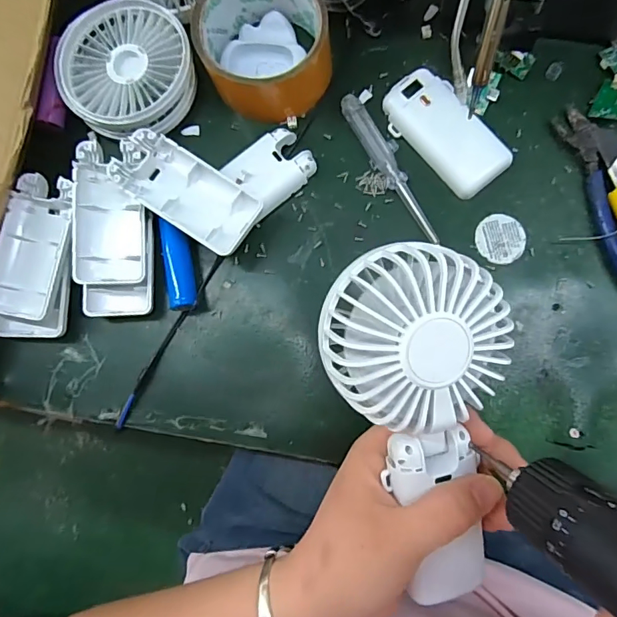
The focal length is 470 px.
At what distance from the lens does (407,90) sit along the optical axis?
12.65 inches

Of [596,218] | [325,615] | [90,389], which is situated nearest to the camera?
[325,615]

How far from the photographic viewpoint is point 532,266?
30.7cm

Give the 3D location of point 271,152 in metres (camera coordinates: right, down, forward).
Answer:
(-0.024, -0.106, 0.327)

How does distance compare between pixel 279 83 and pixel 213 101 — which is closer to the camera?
pixel 279 83

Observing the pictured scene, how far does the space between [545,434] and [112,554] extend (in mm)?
1005

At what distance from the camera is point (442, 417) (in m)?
0.21

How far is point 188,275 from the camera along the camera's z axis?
0.33m

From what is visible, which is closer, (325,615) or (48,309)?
(325,615)

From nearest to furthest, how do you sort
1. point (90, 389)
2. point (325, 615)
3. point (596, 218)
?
point (325, 615)
point (596, 218)
point (90, 389)

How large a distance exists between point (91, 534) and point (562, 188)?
112.4 cm

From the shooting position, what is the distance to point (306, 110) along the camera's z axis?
344 millimetres

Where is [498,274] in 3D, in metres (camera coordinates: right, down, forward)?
(0.127, -0.023, 0.307)

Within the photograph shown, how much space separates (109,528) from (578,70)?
44.59 inches

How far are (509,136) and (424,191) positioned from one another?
72 millimetres

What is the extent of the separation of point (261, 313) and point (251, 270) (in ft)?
0.10

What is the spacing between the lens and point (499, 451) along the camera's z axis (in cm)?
23.1

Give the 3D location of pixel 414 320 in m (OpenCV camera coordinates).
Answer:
(0.045, 0.005, 0.197)

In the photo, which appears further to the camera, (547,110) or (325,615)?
(547,110)

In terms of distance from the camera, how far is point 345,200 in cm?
33.1

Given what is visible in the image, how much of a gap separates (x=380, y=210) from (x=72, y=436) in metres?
1.01

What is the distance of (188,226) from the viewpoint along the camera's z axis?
12.20 inches

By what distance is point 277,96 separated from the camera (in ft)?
1.08
